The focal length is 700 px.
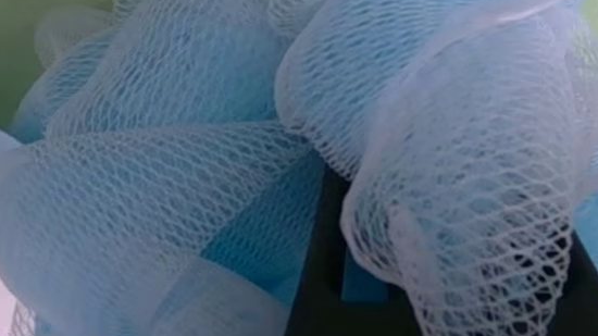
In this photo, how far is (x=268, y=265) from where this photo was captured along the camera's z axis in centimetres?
14.4

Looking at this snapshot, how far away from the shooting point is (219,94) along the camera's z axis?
0.143m

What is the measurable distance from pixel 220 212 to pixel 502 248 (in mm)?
61

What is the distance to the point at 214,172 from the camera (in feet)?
0.454

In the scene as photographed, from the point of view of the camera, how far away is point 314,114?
127 millimetres

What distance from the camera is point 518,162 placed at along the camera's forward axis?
100 mm

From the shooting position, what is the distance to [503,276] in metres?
0.096

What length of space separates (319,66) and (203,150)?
0.030 meters

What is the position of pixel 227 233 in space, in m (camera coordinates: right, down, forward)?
(-0.014, 0.013, 0.142)

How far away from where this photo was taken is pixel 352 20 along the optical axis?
0.401 feet

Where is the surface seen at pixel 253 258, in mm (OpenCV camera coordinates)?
(-9, 18, 144)

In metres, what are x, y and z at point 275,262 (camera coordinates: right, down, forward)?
(-0.004, 0.019, 0.144)

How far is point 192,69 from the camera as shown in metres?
0.143

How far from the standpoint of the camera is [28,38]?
17.1cm
